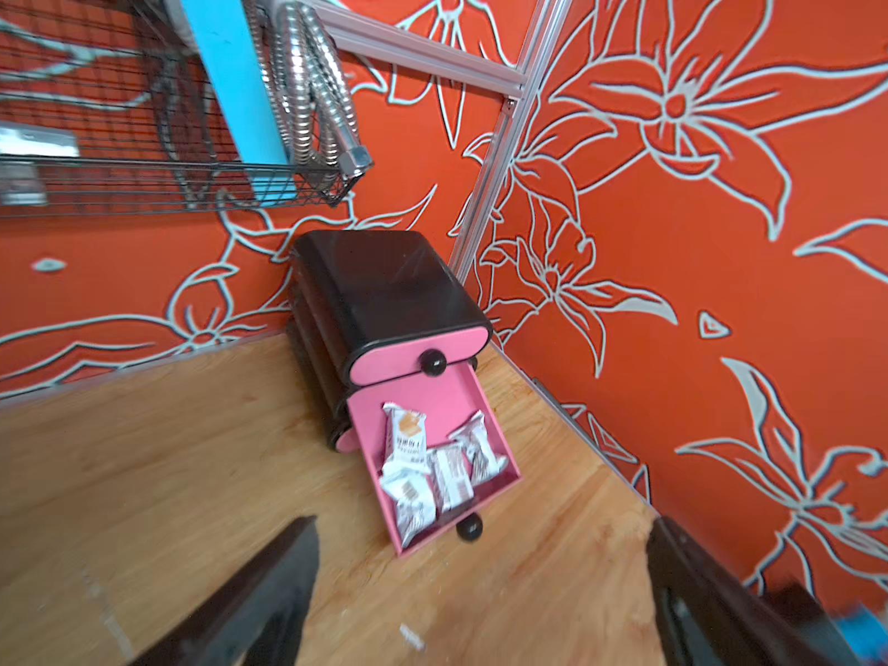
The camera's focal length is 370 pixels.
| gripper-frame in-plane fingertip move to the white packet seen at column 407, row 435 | 7.9 centimeters to the left, 21.5 centimeters down. |
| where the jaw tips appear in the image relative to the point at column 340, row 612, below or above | Above. |
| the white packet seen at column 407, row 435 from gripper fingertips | 35.2 centimeters. |
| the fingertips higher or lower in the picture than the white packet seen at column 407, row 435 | Lower. |
